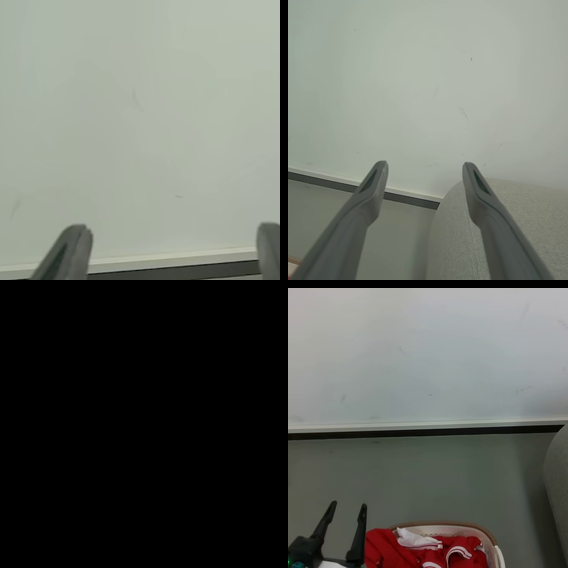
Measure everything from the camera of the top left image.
depth of the spot at pixel 106,191 - 71 centimetres
the spot at pixel 121,263 vs the spot at pixel 51,272 depth delta - 67 centimetres
the spot at pixel 45,88 range from camera - 64 centimetres
the spot at pixel 147,87 depth estimate - 65 centimetres
distance between the spot at pixel 147,87 and the spot at pixel 58,164 - 19 centimetres
the spot at pixel 36,242 distance from viewpoint - 73 centimetres
